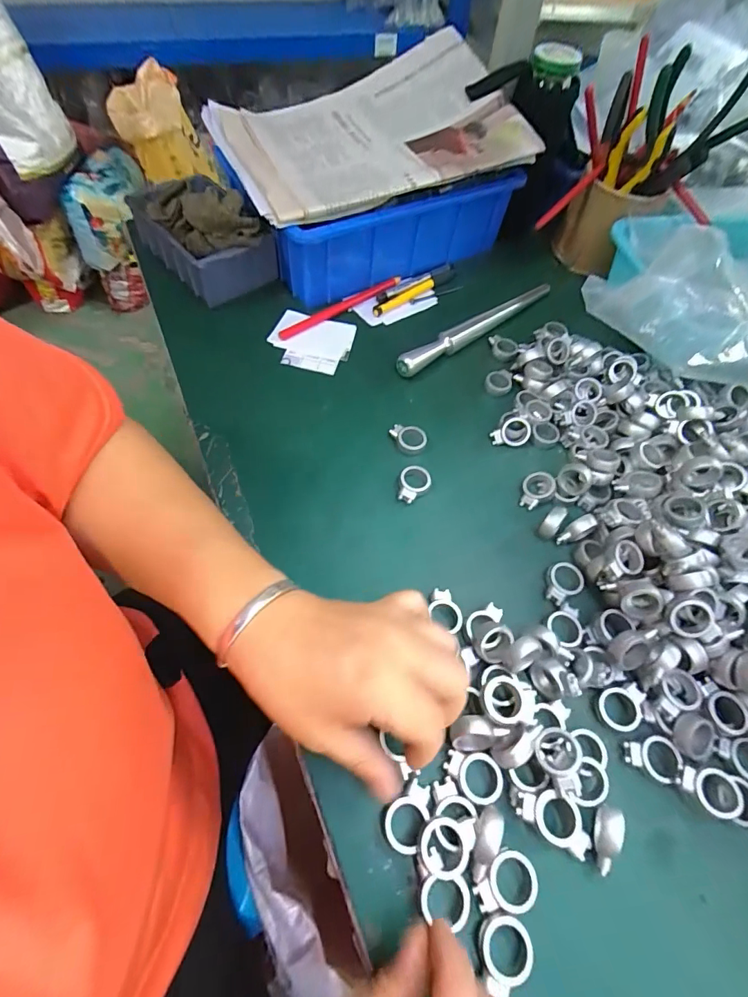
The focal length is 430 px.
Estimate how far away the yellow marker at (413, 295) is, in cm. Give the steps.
Edges: (372, 309), (454, 271)
Real size across the view ≈ 10.1 cm
Size in pixels = √((454 − 372)² + (309 − 271)²) = 90 px
Depth = focal length × real size ÷ size in pixels = 430 × 10.1 ÷ 90 = 48.3 cm
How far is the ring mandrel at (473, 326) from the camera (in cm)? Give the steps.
Edges: (397, 371), (550, 288)
Real size across the view ≈ 18.2 cm
Size in pixels = √((550 − 397)² + (371 − 288)²) = 174 px
Depth = focal length × real size ÷ size in pixels = 430 × 18.2 ÷ 174 = 45.0 cm
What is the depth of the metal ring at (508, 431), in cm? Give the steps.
Edges: (489, 434), (531, 434)
Real size across the view ≈ 3.7 cm
Size in pixels = 531 − 489 = 42 px
Depth = focal length × real size ÷ size in pixels = 430 × 3.7 ÷ 42 = 37.9 cm
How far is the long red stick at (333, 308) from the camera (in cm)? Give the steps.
Edges: (279, 338), (399, 278)
Real size across the view ≈ 14.2 cm
Size in pixels = √((399 − 279)² + (338 − 278)²) = 134 px
Depth = focal length × real size ÷ size in pixels = 430 × 14.2 ÷ 134 = 45.6 cm
